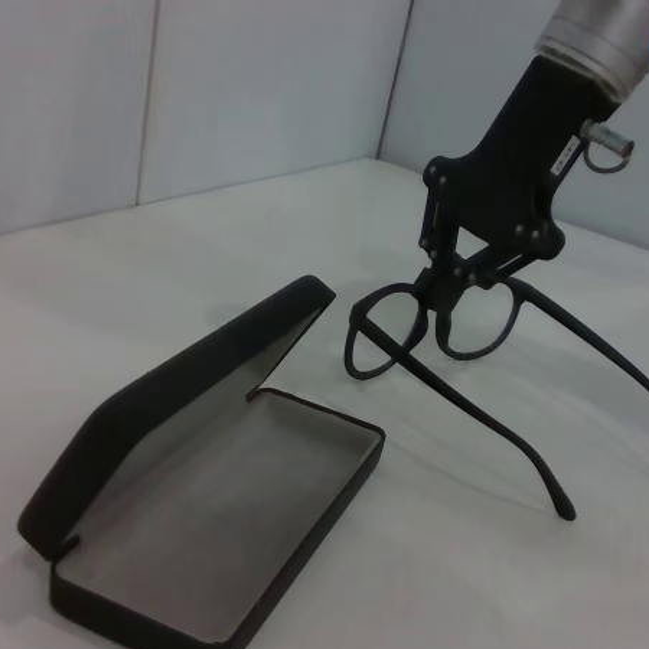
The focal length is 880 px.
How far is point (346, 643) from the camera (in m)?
0.303
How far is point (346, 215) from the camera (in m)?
0.753
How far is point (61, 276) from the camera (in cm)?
51.8
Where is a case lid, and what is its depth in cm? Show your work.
Location: (274, 323)
Edges: (20, 532), (315, 279)
Size in the image = sqrt((315 - 20)^2 + (532 - 279)^2) = 389 px
Real size ≈ 14.9 cm
Depth = focal length * real size / size in the image = 880 * 14.9 / 389 = 33.7 cm
